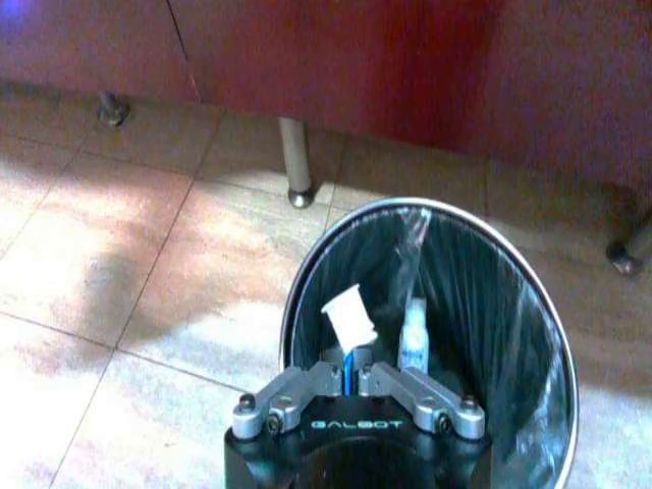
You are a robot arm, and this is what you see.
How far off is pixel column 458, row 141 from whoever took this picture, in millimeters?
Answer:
I'd say 452 millimeters.
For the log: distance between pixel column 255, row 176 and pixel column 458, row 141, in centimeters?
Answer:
My estimate is 43.6 centimeters.
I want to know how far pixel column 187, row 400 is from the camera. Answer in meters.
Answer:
Roughly 0.548 meters from the viewpoint.
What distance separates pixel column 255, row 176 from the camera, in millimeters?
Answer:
Somewhere near 726 millimeters.
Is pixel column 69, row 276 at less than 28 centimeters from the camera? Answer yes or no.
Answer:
No
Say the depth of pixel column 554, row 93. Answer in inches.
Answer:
14.9 inches from the camera.
